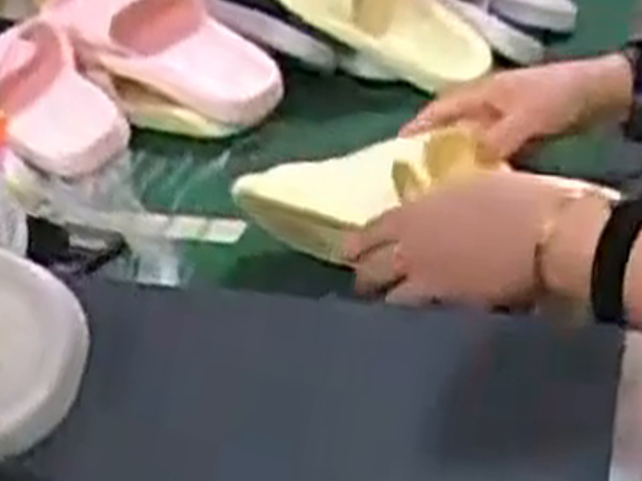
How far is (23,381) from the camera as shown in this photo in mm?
575

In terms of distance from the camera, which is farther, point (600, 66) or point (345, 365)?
point (600, 66)

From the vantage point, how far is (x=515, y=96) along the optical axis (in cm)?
110.8

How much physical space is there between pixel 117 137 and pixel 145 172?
48 millimetres

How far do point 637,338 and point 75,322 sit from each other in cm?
26.3

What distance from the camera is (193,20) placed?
1.28 metres

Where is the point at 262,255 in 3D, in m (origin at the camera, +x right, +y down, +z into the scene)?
(-0.044, 0.011, 1.046)

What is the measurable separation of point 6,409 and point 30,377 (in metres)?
0.02

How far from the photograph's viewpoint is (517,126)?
110.9 centimetres

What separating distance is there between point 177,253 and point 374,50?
0.45 meters

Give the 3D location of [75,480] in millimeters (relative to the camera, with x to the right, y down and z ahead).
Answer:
(-102, 99, 578)

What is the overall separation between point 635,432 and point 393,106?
0.84 m

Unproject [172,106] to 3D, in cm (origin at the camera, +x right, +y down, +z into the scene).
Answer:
(-13.9, -12.5, 132.1)

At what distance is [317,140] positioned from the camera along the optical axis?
4.346ft

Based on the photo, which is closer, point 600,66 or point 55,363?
point 55,363

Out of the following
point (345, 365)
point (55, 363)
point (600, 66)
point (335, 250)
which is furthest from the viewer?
point (600, 66)

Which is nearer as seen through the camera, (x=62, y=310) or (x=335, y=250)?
(x=62, y=310)

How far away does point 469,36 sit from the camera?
1488 millimetres

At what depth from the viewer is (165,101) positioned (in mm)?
1321

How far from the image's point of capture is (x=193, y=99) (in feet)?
4.29

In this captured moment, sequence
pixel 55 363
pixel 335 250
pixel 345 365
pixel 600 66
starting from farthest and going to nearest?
pixel 600 66, pixel 335 250, pixel 345 365, pixel 55 363

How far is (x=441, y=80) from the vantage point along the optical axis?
1.46 metres

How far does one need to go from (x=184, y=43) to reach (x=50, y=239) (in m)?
0.43
